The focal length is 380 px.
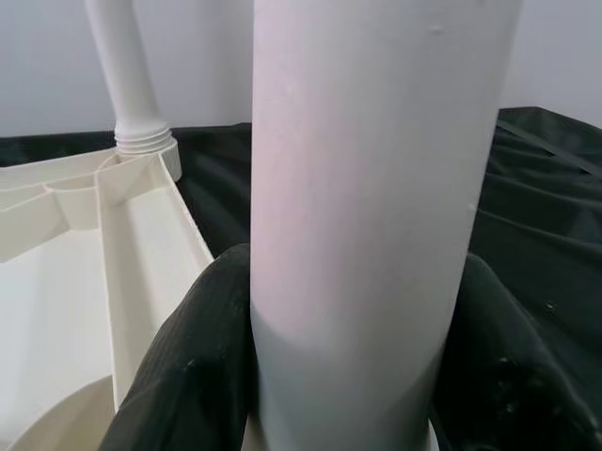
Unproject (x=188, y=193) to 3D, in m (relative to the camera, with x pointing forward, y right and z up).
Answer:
(0.376, -0.113, 0.028)

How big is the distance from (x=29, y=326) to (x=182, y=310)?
19.4 cm

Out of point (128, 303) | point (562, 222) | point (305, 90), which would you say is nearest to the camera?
point (305, 90)

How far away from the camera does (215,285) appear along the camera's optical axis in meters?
0.068

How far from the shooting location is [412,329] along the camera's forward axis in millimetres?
57

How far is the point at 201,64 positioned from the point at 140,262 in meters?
0.318

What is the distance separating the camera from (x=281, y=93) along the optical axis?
2.19 inches

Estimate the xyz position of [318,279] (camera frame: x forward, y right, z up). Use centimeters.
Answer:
(5.5, 0.2, -0.9)

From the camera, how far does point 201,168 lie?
427 millimetres

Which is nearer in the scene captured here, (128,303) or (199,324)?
(199,324)

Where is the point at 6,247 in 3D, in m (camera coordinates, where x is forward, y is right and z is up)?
(0.263, -0.207, -0.018)

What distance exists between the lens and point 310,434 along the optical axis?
6.2 centimetres

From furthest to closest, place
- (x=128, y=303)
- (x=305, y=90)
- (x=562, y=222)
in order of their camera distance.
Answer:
1. (x=562, y=222)
2. (x=128, y=303)
3. (x=305, y=90)

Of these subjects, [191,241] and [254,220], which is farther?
[191,241]

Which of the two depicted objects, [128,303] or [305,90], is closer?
[305,90]

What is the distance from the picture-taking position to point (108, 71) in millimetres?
318

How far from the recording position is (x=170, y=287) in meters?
0.235

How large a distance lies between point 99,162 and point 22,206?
7.4 centimetres

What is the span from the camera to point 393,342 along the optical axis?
0.186 ft

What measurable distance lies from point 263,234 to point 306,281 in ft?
0.035

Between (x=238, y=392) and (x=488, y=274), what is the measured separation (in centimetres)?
4.8

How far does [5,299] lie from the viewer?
22.5cm
